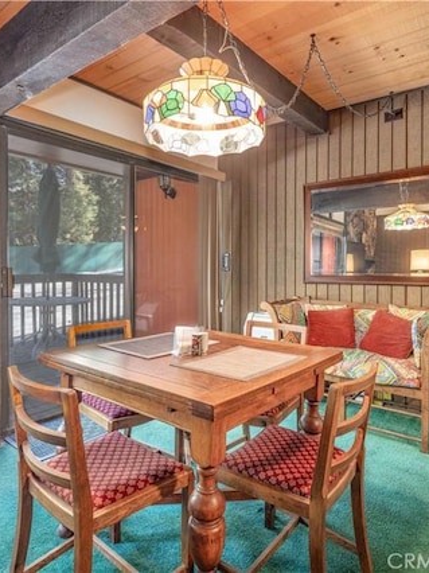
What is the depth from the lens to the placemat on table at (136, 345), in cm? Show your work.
Edges: (99, 346), (173, 333)
Actual size across the line of sight: about 37.9 cm
Size in the image = sqrt((173 - 99)^2 + (346 - 333)^2) = 75 px
Focal length: about 400 px
Depth = focal length * actual size / size in the image = 400 * 37.9 / 75 = 202.1 cm
